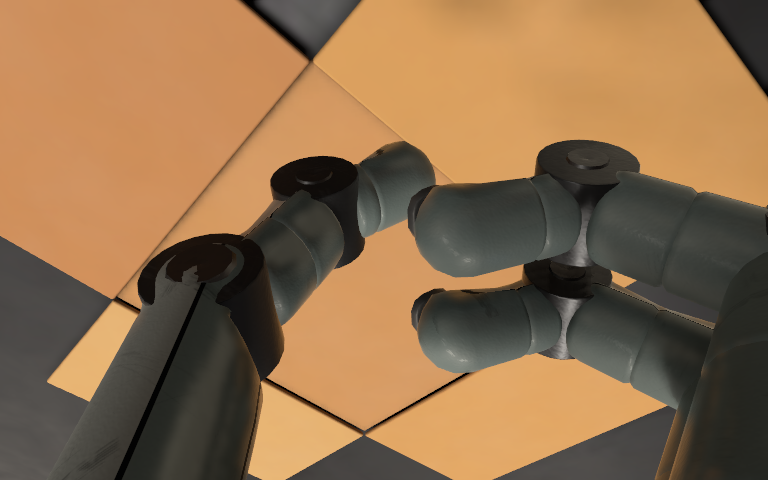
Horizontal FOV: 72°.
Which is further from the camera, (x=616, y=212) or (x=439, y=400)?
(x=439, y=400)

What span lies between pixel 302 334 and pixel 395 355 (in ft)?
0.169

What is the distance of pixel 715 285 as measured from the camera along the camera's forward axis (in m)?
0.073

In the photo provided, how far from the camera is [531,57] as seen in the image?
0.590ft

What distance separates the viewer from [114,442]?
5.8cm

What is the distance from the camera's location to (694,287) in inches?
2.97

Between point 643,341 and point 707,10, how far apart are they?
5.49 inches

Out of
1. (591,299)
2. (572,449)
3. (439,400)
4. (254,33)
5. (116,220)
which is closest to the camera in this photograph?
(591,299)

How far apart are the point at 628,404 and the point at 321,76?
0.249 m

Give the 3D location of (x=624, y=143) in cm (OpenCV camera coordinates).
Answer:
(9.0, -3.6, 19.8)

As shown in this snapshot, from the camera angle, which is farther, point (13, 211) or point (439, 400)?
point (439, 400)

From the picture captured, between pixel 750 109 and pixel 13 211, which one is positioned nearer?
pixel 750 109

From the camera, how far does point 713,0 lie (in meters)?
0.171

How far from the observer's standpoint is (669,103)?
0.187 metres

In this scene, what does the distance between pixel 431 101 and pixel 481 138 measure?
0.96 inches

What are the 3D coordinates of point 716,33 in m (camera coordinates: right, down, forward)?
(0.108, -0.067, 0.171)

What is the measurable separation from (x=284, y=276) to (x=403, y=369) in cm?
21.7

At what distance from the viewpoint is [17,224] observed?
24.5cm

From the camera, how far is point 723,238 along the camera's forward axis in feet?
0.234

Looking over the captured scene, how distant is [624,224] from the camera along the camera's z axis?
0.079 m

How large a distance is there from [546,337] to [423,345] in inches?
0.88

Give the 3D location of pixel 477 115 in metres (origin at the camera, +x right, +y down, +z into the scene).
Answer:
(0.034, -0.046, 0.194)

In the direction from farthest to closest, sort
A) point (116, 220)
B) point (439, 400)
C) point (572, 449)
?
point (572, 449)
point (439, 400)
point (116, 220)
